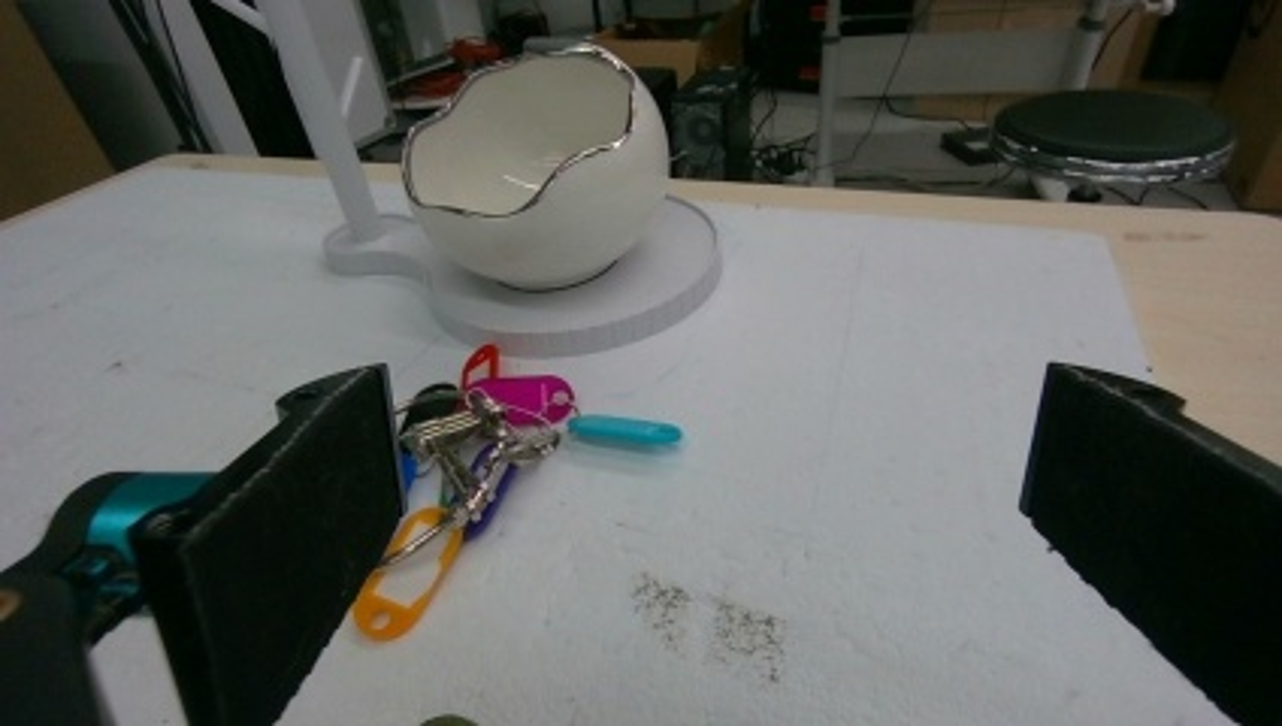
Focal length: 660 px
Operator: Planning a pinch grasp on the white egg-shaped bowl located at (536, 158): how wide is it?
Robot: 12.3 cm
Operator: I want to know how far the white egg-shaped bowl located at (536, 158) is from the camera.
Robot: 38.2 cm
